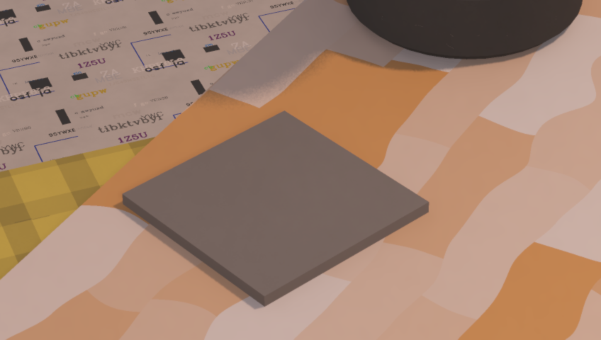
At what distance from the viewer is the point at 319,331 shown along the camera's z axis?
2.395ft

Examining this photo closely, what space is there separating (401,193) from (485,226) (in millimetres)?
34

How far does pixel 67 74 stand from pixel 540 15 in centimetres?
154.2

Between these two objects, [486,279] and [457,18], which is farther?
[457,18]

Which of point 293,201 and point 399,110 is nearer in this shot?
point 293,201

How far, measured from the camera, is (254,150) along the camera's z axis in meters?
0.809

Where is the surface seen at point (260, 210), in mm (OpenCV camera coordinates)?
(-15, 15, 779)

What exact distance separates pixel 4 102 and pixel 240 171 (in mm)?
1550

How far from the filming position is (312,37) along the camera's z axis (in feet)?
2.898

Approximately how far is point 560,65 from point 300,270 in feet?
0.580

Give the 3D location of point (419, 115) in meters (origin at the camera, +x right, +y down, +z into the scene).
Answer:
(0.048, -0.022, 0.836)

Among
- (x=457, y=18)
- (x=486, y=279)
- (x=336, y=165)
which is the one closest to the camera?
(x=486, y=279)

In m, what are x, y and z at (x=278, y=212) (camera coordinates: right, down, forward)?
(-0.008, 0.016, 0.778)

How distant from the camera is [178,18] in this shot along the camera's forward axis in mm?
2455

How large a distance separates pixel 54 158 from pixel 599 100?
4.721 ft

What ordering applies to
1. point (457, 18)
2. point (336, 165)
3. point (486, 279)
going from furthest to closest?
point (457, 18) > point (336, 165) > point (486, 279)

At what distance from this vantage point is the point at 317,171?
79.8 cm

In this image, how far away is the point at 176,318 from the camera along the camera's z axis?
2.416ft

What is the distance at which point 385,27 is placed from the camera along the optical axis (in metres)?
0.871

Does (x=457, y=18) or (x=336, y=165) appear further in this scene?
(x=457, y=18)

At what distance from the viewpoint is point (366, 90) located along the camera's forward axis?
2.792ft

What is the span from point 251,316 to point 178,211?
6.2cm

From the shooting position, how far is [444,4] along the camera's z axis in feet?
2.789
